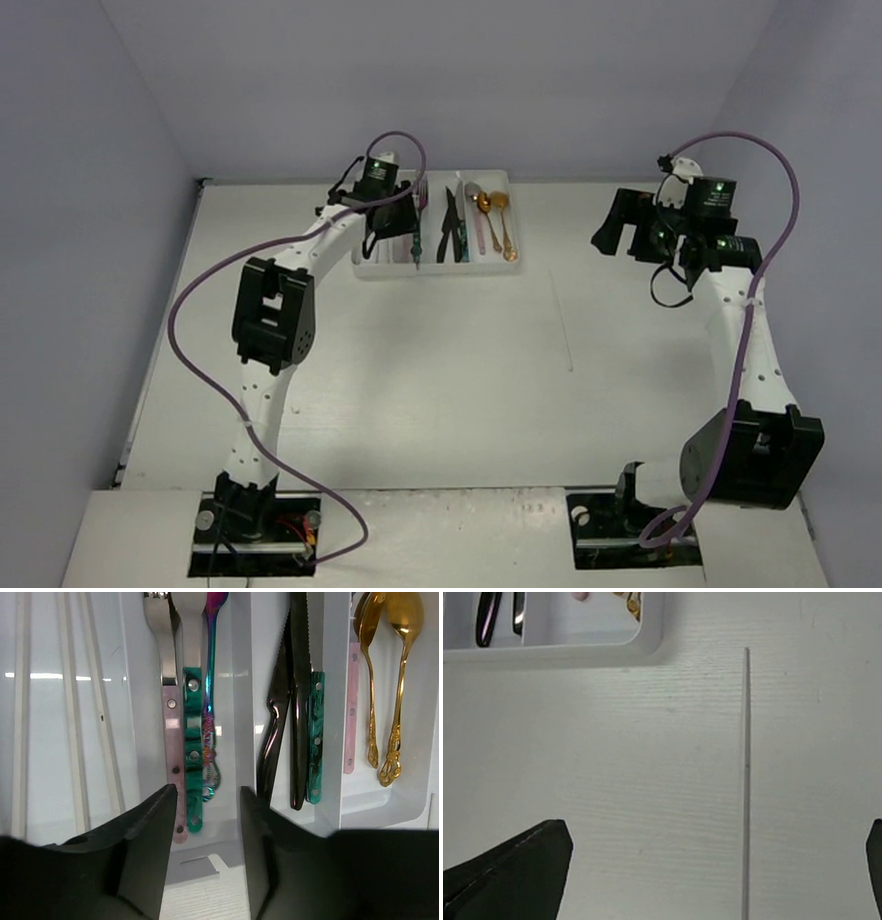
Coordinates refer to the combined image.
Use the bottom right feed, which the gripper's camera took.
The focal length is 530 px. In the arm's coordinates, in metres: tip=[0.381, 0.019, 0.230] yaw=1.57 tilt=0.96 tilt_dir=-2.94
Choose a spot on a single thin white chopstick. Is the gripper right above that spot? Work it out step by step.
Single thin white chopstick: pixel (745, 806)
Going straight down, the gripper lands at: (814, 811)
Gap right in the picture ≈ -0.049 m
Gap up in the picture ≈ 0.004 m
Picture right, in the arm's axes = (cos(yaw), sin(yaw)) = (cos(1.57), sin(1.57)) = (0.001, 1.000)
Picture up, in the arm's axes = (-sin(yaw), cos(yaw)) = (-1.000, 0.001)
Move = gap right · picture right + gap up · picture up = -0.049 · (0.001, 1.000) + 0.004 · (-1.000, 0.001) = (-0.004, -0.049) m
Target = tip + move = (0.381, 0.019) + (-0.004, -0.049) = (0.377, -0.030) m
Length of the move = √((-0.004)² + (-0.049)²) = 0.049 m
Lined up (within 0.02 m)? 0.049 ≥ 0.02, so no
